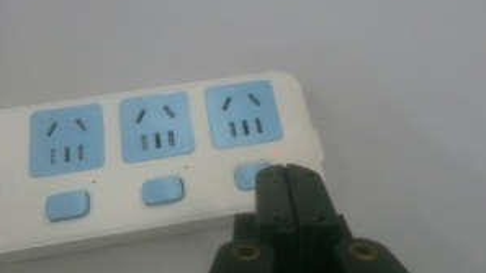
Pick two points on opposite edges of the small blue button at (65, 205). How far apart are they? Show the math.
Physical size: about 1.8 cm
Opposite edges: (47, 209), (89, 202)
Size in the image = sqrt((89 - 47)^2 + (209 - 202)^2) = 43 px
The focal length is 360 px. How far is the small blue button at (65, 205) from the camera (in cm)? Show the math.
Distance from the camera = focal length * physical size / size in the image = 360 * 1.8 / 43 = 15.1 cm
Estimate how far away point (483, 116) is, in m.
0.211
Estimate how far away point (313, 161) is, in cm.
16.8
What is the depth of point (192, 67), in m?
0.215
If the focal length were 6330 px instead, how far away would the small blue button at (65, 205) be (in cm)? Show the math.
Distance from the camera = focal length * physical size / size in the image = 6330 * 1.8 / 43 = 265.0 cm
